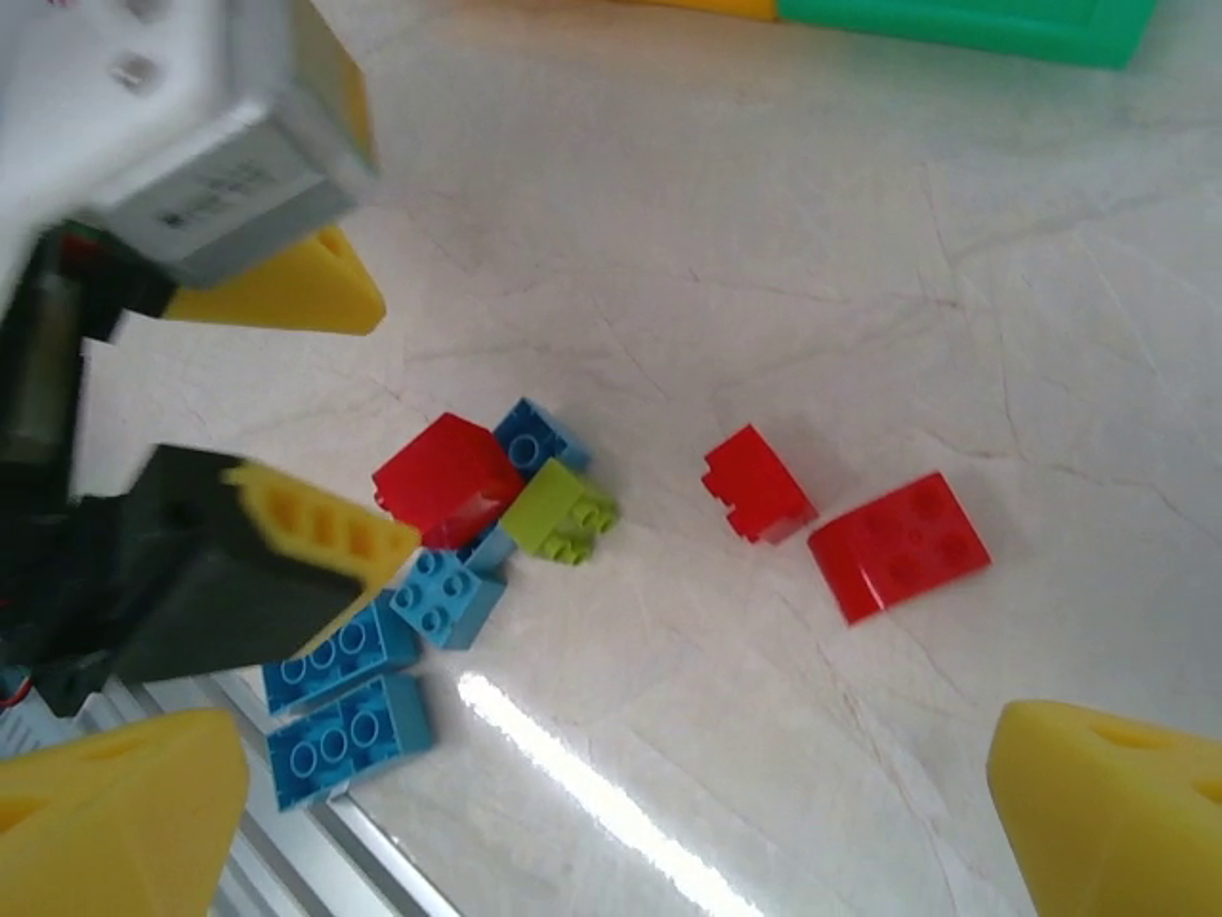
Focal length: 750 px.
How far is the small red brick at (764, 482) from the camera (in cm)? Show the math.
True size ≈ 2.2 cm
Edge pixels: (728, 509), (785, 468)
Size in pixels = √((785 − 728)² + (509 − 468)²) = 70 px
Depth = focal length × true size ÷ size in pixels = 750 × 2.2 ÷ 70 = 23.6 cm
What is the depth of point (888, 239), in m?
0.273
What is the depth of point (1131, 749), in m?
0.075
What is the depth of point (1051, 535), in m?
0.230
